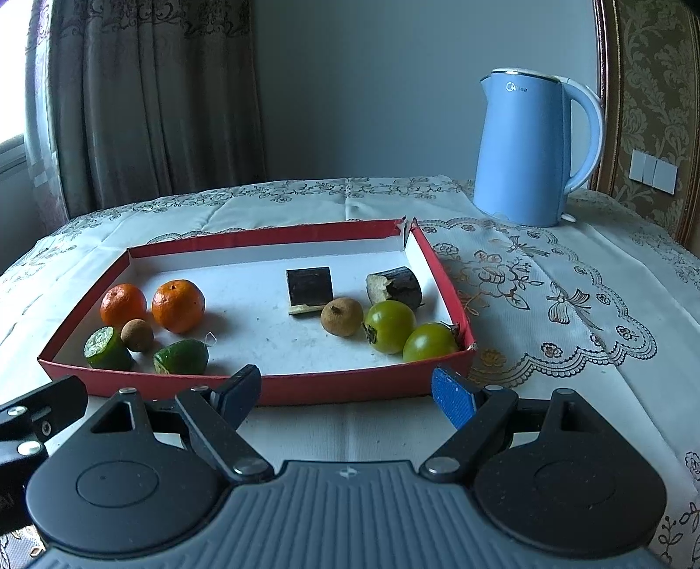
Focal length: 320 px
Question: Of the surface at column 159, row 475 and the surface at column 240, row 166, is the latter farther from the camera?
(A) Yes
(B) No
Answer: (A)

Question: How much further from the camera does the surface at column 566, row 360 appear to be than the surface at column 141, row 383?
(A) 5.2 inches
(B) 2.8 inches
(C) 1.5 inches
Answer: (C)

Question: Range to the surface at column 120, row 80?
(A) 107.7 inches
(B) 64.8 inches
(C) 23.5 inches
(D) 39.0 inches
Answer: (C)

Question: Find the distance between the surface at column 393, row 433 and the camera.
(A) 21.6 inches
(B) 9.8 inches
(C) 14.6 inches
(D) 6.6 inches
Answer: (D)

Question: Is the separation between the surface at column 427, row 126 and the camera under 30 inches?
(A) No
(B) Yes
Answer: (A)

